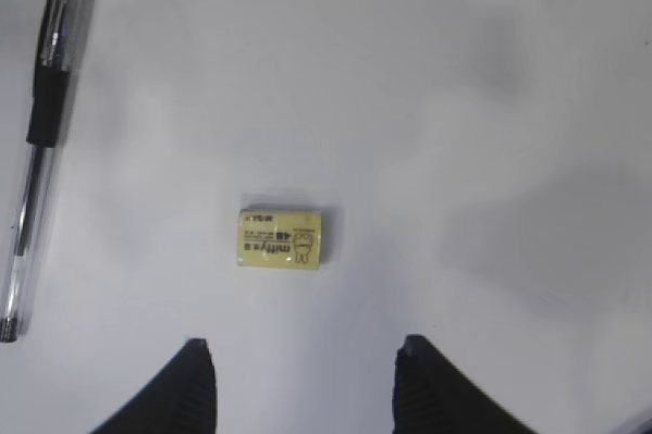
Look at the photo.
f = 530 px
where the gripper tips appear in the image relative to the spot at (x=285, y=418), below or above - Above.
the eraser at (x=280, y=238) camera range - 204 millimeters.
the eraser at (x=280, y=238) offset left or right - Left 6 millimeters.
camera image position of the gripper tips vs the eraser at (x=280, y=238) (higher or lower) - Lower.
